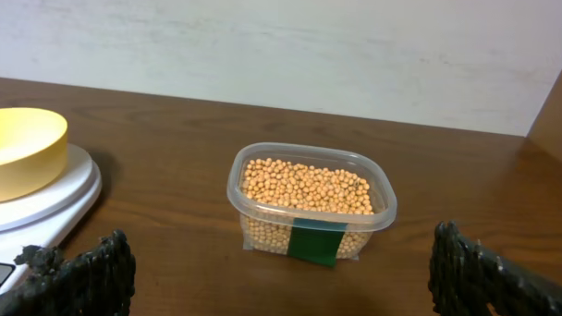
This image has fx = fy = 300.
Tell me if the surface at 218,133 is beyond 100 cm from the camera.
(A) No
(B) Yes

(A) No

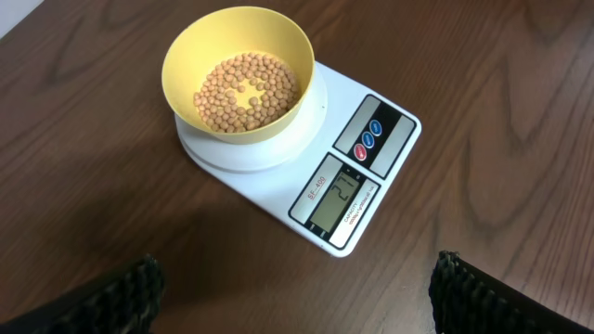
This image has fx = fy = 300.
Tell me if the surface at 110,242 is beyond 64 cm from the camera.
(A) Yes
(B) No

(B) No

